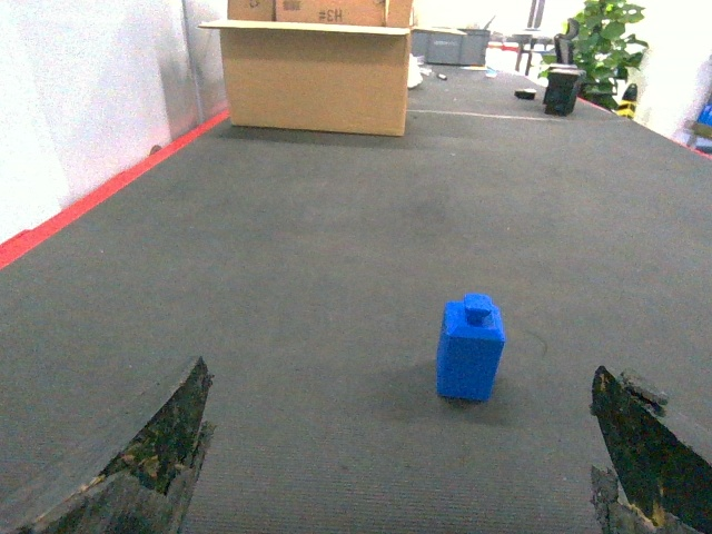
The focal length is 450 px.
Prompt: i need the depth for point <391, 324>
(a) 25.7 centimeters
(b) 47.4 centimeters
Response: (b) 47.4 centimeters

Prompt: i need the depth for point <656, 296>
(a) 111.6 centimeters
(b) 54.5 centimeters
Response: (b) 54.5 centimeters

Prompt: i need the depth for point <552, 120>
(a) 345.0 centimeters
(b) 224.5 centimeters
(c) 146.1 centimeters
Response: (c) 146.1 centimeters

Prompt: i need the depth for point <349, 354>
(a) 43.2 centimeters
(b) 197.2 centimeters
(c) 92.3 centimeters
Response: (a) 43.2 centimeters

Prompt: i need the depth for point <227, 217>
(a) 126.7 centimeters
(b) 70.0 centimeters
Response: (b) 70.0 centimeters

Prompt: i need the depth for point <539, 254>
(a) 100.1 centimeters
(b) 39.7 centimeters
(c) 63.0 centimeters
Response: (c) 63.0 centimeters

